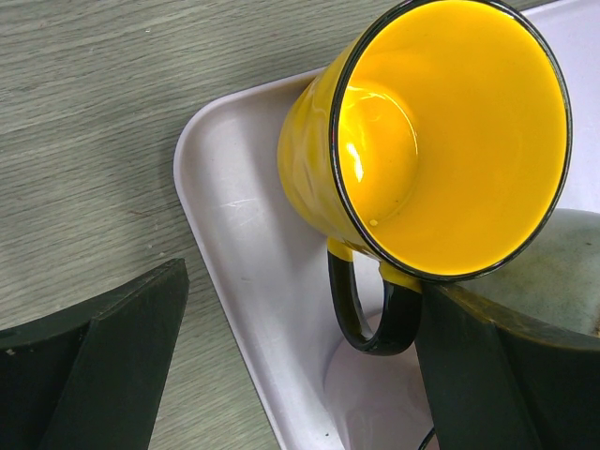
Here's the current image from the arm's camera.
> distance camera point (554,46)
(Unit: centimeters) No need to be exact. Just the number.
22
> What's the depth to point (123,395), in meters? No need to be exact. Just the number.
0.09
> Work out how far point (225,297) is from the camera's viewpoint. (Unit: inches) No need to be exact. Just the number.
7
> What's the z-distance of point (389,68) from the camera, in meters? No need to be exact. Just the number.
0.16
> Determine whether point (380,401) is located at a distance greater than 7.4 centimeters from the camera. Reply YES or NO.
YES
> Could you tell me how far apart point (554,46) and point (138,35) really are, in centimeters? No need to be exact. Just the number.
24
